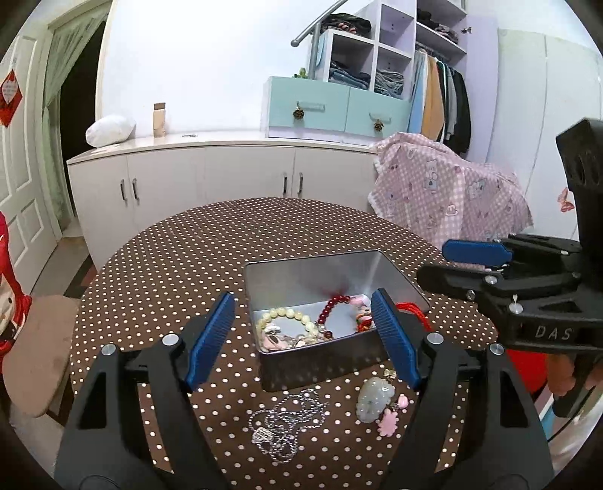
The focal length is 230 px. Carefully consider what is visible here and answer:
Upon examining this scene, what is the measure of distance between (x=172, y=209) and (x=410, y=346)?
41.40 inches

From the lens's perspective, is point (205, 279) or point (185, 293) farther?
point (205, 279)

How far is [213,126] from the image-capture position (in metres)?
1.19

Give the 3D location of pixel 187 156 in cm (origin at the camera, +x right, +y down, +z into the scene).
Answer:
(-46.8, -31.0, 82.6)

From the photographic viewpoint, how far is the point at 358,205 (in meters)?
1.14

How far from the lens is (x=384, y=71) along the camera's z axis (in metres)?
0.97

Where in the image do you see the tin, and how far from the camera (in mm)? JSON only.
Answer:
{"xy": [286, 362], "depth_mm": 131}

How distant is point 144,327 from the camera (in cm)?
18.2

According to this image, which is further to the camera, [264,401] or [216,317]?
[264,401]

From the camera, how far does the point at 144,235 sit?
0.32m

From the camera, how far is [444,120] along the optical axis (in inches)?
39.51

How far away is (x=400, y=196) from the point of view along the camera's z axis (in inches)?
39.47

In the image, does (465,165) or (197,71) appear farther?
(197,71)

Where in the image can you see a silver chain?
(290, 422)

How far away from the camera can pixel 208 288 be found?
24.9cm

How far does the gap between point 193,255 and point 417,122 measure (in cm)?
119.7

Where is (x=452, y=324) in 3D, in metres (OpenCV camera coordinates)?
(0.181, 0.111, 0.225)

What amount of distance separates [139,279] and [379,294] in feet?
0.92

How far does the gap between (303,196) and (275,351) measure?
950 millimetres

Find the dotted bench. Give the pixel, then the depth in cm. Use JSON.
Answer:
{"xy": [226, 241], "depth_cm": 33.9}
